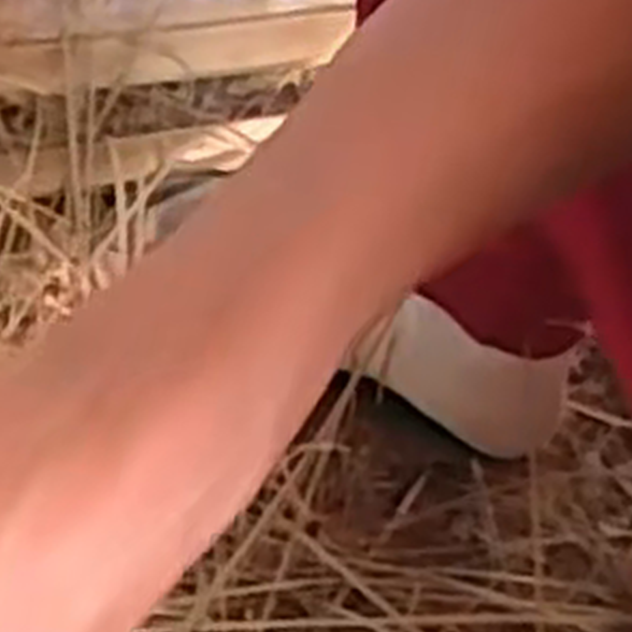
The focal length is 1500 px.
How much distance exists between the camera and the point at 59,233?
2.899ft

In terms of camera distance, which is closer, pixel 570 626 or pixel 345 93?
pixel 345 93

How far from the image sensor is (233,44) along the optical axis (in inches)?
35.87

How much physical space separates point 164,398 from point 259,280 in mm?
33

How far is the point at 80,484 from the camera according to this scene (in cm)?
31.4

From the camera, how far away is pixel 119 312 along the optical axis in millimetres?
333

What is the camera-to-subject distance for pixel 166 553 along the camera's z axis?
0.323 metres

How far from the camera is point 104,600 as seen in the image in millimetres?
317

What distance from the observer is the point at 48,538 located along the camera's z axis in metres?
0.311

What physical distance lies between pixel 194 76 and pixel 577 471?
329mm

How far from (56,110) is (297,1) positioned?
159mm

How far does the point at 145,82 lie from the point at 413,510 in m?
0.301

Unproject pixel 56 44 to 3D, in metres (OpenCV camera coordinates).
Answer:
(-0.153, -0.162, 0.914)

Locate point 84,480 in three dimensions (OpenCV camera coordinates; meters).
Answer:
(-0.047, 0.034, 0.315)

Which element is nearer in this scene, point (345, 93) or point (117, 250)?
point (345, 93)

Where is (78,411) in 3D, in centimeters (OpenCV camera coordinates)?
(-4.9, 2.0, 31.8)

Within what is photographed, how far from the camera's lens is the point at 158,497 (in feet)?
1.055

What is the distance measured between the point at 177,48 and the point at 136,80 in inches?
1.23

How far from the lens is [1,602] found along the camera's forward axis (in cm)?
30.7

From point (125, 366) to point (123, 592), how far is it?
0.047 metres
